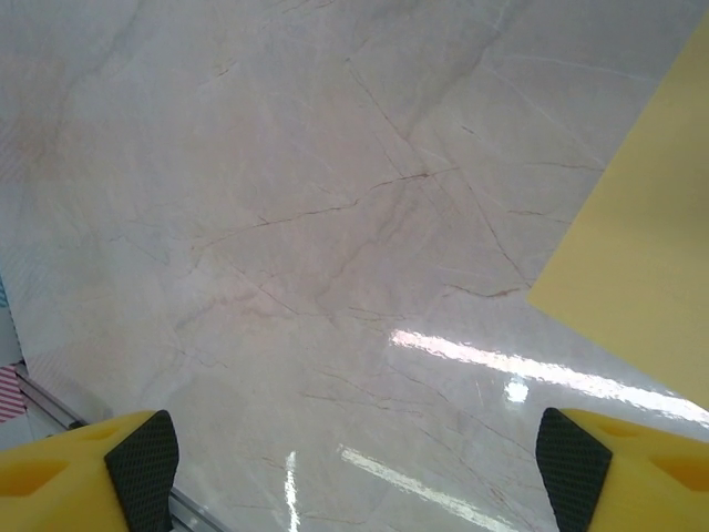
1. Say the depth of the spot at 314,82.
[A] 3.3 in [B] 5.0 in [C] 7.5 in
[C] 7.5 in
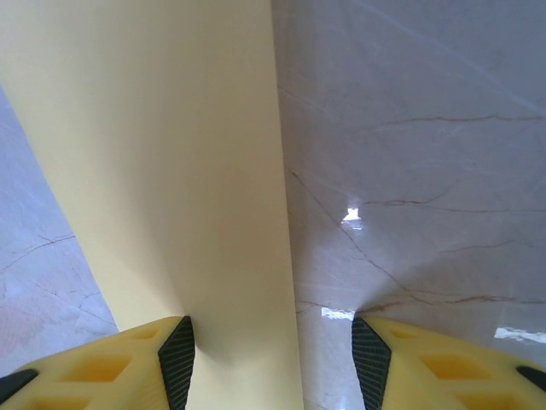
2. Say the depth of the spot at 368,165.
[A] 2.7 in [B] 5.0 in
[A] 2.7 in
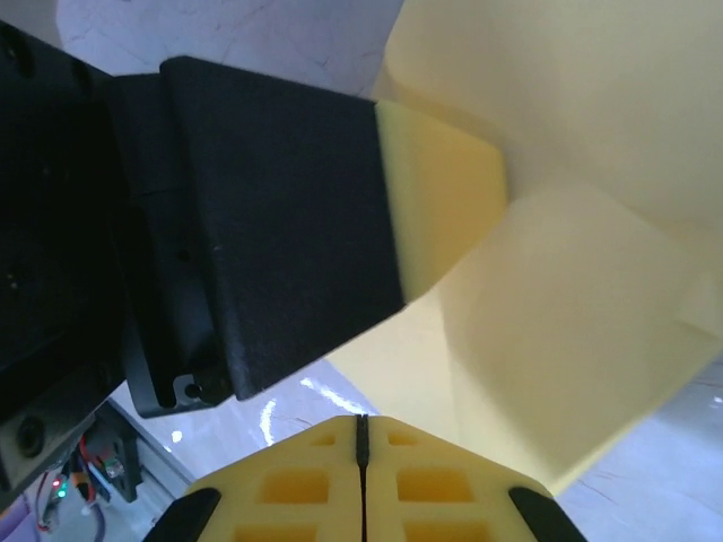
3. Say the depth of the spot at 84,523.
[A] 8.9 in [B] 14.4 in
[B] 14.4 in
